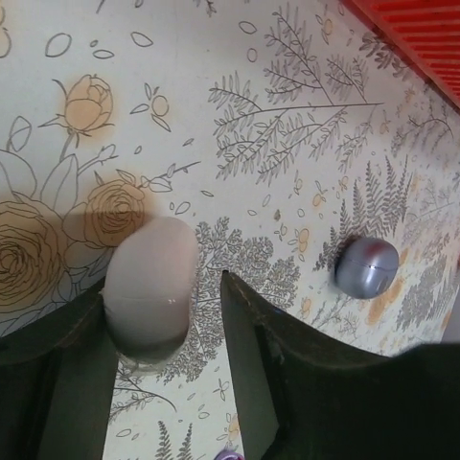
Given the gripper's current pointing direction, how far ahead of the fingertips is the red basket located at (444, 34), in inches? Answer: Close to 5.1 inches.
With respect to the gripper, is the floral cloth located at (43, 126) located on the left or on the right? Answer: Left!
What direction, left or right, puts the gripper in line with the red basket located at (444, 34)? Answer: I'd say right.
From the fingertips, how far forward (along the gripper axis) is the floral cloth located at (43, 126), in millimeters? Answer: 18 millimeters forward.
